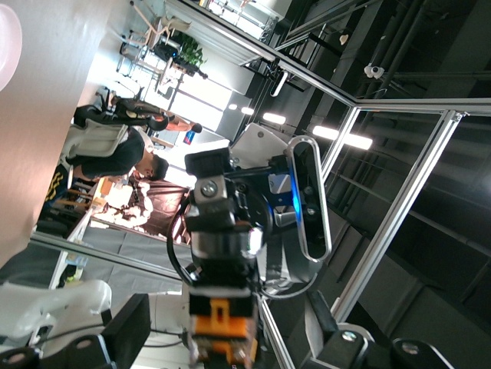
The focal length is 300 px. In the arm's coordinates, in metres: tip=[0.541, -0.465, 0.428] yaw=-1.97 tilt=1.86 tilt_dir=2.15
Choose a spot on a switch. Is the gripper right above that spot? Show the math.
Switch: at (222, 327)
Going straight down, the gripper lands: left of the picture
Gap right in the picture ≈ -0.070 m, ignoring height (the point only appears right of the landing spot because of the viewpoint)
Gap up in the picture ≈ -0.017 m
Picture right, in the arm's axes = (cos(yaw), sin(yaw)) = (cos(-1.97), sin(-1.97)) = (-0.389, -0.921)
Picture up, in the arm's axes = (-sin(yaw), cos(yaw)) = (0.921, -0.389)
Move = gap right · picture right + gap up · picture up = -0.070 · (-0.389, -0.921) + (-0.017) · (0.921, -0.389) = (0.012, 0.071) m
Goal = tip + move = (0.541, -0.465) + (0.012, 0.071) = (0.553, -0.394) m
Distance to move = √(0.012² + 0.071²) = 0.072 m
Lined up (within 0.02 m)? 0.072 ≥ 0.02, so no
